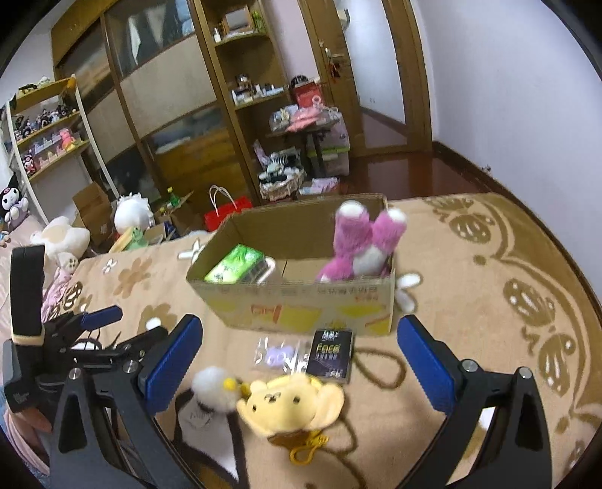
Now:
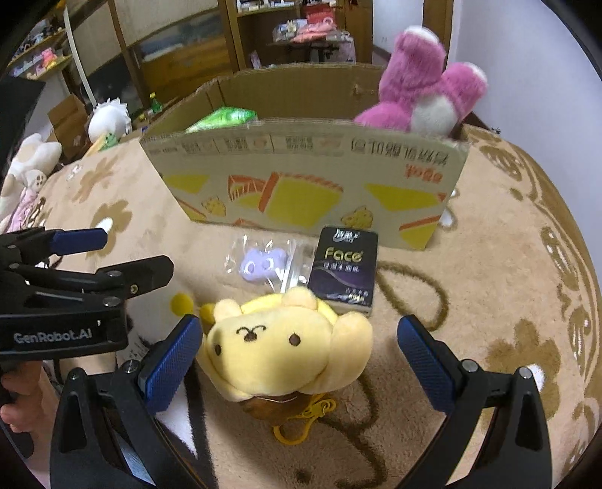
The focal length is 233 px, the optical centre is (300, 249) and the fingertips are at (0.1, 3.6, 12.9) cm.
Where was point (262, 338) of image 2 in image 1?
[278, 400]
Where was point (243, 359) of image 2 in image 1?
[269, 412]
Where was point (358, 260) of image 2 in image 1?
[337, 351]
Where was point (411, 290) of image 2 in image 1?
[378, 364]
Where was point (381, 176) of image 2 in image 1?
[340, 302]
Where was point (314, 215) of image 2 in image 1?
[308, 324]
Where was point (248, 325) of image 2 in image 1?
[271, 393]
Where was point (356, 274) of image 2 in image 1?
[335, 360]
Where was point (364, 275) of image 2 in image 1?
[341, 360]
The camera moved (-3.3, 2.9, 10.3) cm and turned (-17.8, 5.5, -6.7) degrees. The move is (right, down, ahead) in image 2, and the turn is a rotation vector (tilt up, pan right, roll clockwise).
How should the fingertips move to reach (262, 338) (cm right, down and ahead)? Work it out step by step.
Same point in image 1: (278, 400)
Lens distortion: too large to triangulate
Depth ≈ 11.7 cm
Right of the camera ≈ -2.0 cm
Down from the camera ≈ 4.8 cm
From the fingertips = (right, down, depth) − fingertips = (-2.0, 4.8, 11.7) − (0.1, 3.6, 12.9) = (-2.1, 1.2, -1.2) cm
Would closing now pinch that exact spot? maybe
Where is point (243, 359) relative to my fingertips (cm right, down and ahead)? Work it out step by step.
Same point in image 1: (269, 412)
Lens distortion: too large to triangulate
Depth ≈ 11.3 cm
Right of the camera ≈ -3.0 cm
Down from the camera ≈ 5.9 cm
From the fingertips = (right, down, depth) − fingertips = (-3.0, 5.9, 11.3) − (0.1, 3.6, 12.9) = (-3.1, 2.3, -1.6) cm
Would closing now pinch that exact spot? maybe
